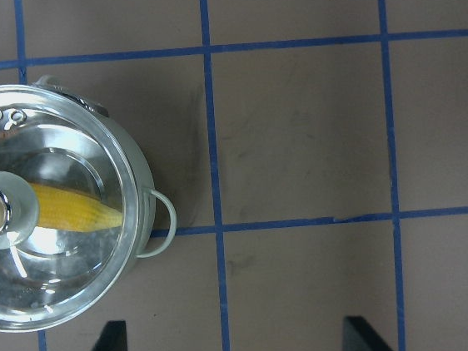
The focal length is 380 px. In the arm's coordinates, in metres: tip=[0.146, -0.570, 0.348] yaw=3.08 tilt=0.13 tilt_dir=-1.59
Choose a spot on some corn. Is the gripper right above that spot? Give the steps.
Corn: at (72, 207)
Spot straight below the gripper: (215, 240)
Offset right in the picture ≈ -0.145 m
Offset up in the picture ≈ 0.048 m
Picture right, in the arm's axes = (cos(yaw), sin(yaw)) = (cos(3.08), sin(3.08)) = (-0.998, 0.062)
Picture up, in the arm's axes = (-sin(yaw), cos(yaw)) = (-0.062, -0.998)
Move = offset right * picture right + offset up * picture up = -0.145 * (-0.998, 0.062) + 0.048 * (-0.062, -0.998) = (0.142, -0.057) m
Target = tip + move = (0.146, -0.570) + (0.142, -0.057) = (0.288, -0.627) m
Distance to move = sqrt(0.142^2 + (-0.057)^2) = 0.153 m
Lined up (within 0.02 m)? 0.153 >= 0.02, so no
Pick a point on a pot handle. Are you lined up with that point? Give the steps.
Pot handle: at (160, 225)
Spot straight below the gripper: (215, 240)
Offset right in the picture ≈ -0.071 m
Offset up in the picture ≈ 0.021 m
Picture right, in the arm's axes = (cos(yaw), sin(yaw)) = (cos(3.08), sin(3.08)) = (-0.998, 0.062)
Picture up, in the arm's axes = (-sin(yaw), cos(yaw)) = (-0.062, -0.998)
Move = offset right * picture right + offset up * picture up = -0.071 * (-0.998, 0.062) + 0.021 * (-0.062, -0.998) = (0.070, -0.025) m
Target = tip + move = (0.146, -0.570) + (0.070, -0.025) = (0.216, -0.595) m
Distance to move = sqrt(0.070^2 + (-0.025)^2) = 0.074 m
Lined up (within 0.02 m)? 0.074 >= 0.02, so no
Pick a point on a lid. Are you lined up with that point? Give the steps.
Lid: at (60, 145)
Spot straight below the gripper: (215, 240)
Offset right in the picture ≈ -0.160 m
Offset up in the picture ≈ 0.112 m
Picture right, in the arm's axes = (cos(yaw), sin(yaw)) = (cos(3.08), sin(3.08)) = (-0.998, 0.062)
Picture up, in the arm's axes = (-sin(yaw), cos(yaw)) = (-0.062, -0.998)
Move = offset right * picture right + offset up * picture up = -0.160 * (-0.998, 0.062) + 0.112 * (-0.062, -0.998) = (0.153, -0.122) m
Target = tip + move = (0.146, -0.570) + (0.153, -0.122) = (0.299, -0.692) m
Distance to move = sqrt(0.153^2 + (-0.122)^2) = 0.196 m
Lined up (within 0.02 m)? 0.196 >= 0.02, so no
